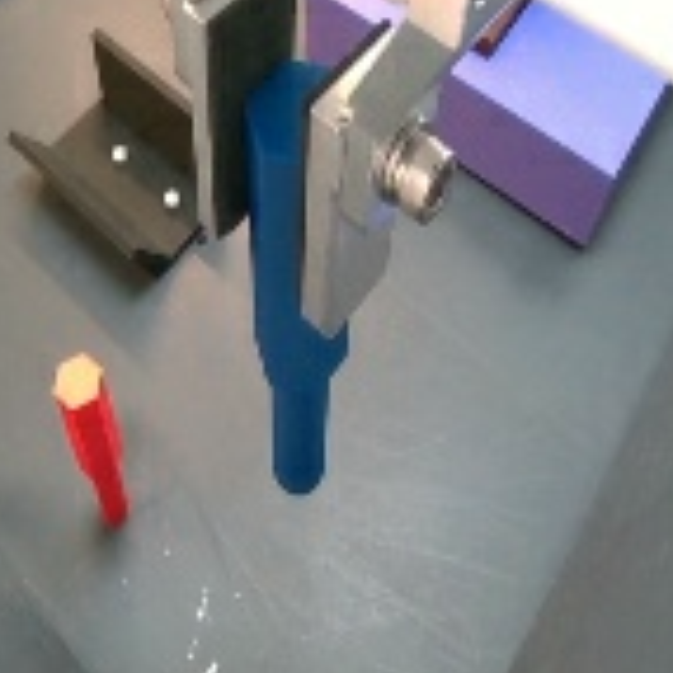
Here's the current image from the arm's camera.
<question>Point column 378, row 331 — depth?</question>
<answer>The depth is 0.468 metres.</answer>
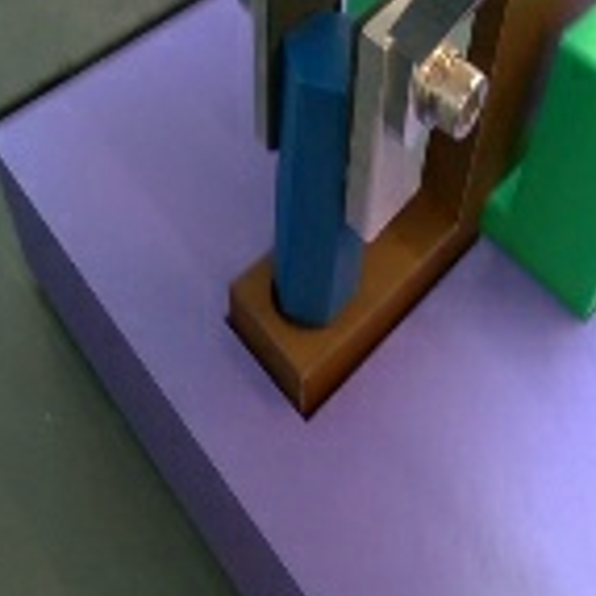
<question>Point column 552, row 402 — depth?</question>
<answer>The depth is 0.170 metres.</answer>
